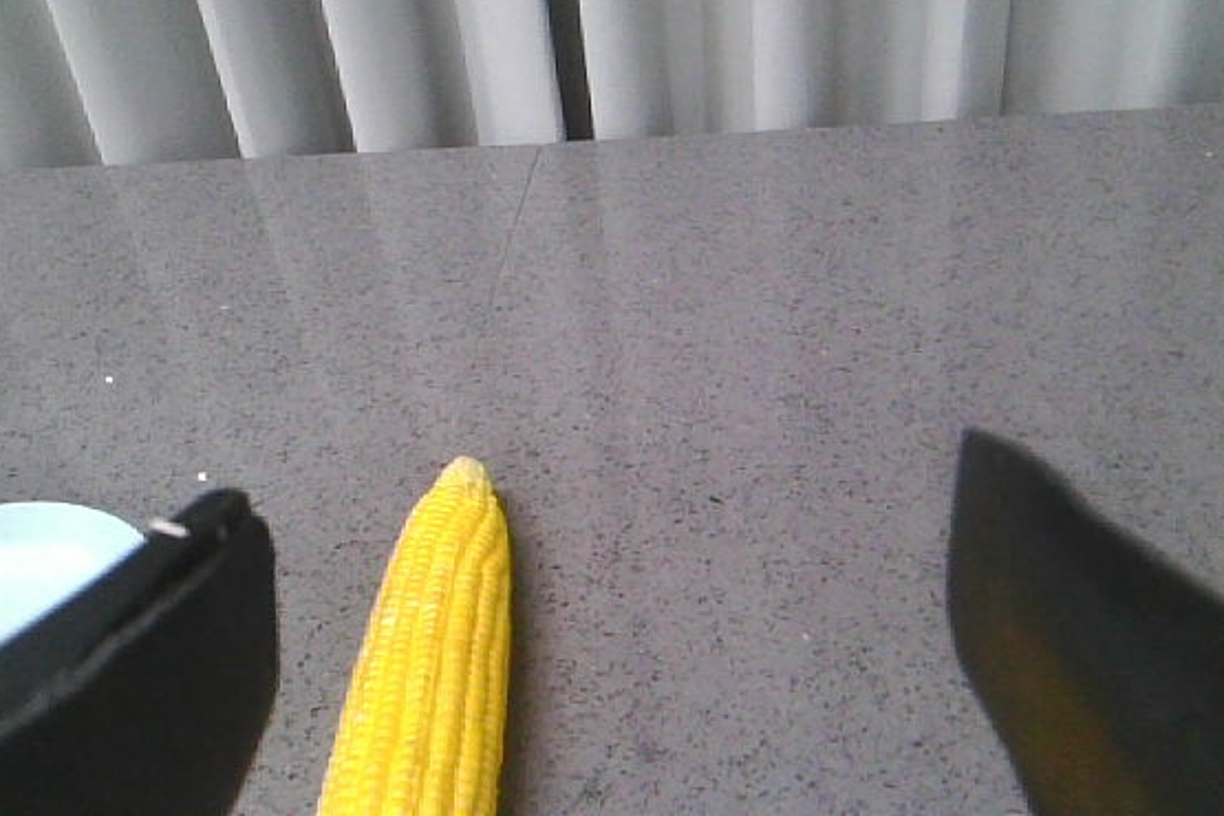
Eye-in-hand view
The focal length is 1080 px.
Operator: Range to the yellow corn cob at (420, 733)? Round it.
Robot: 32 cm
